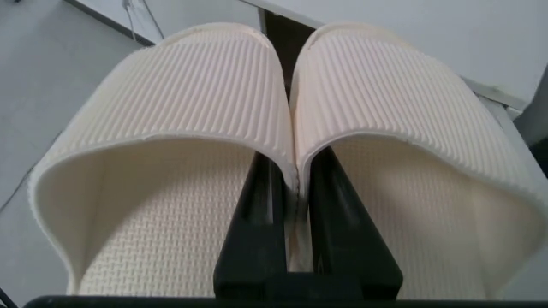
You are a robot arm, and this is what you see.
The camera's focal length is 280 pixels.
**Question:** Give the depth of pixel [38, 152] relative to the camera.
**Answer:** 119.4cm

